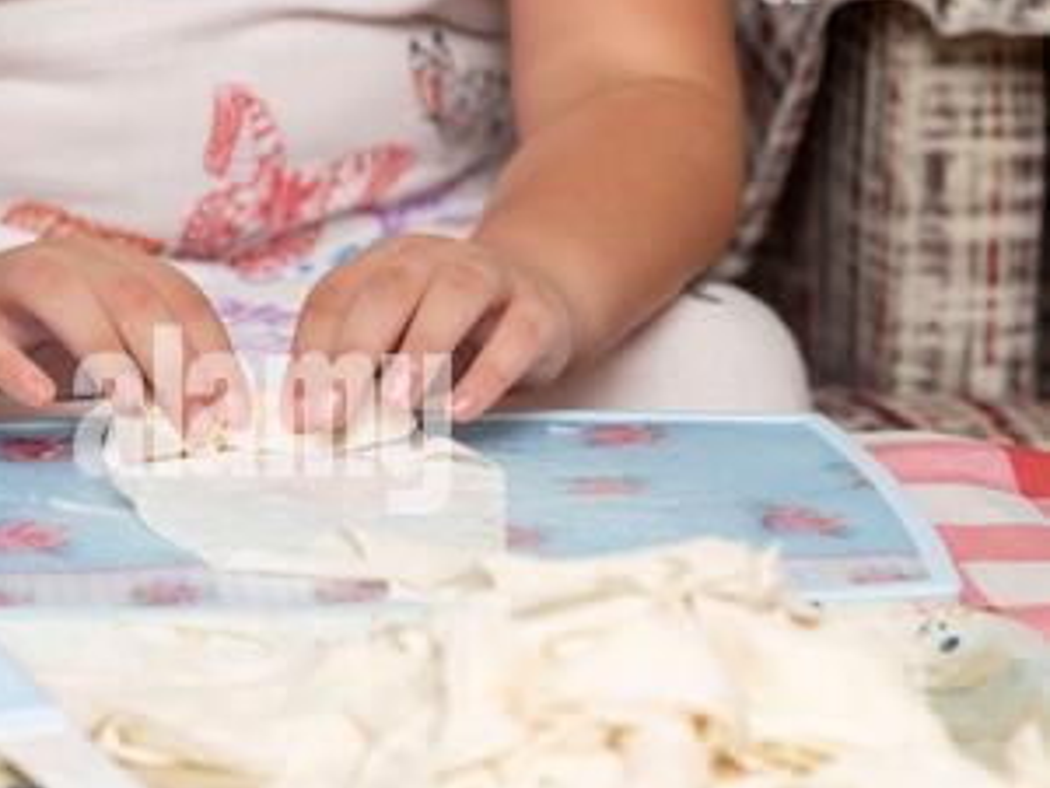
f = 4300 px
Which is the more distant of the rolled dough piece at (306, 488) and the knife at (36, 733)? the rolled dough piece
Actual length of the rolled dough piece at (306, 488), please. 0.13 metres
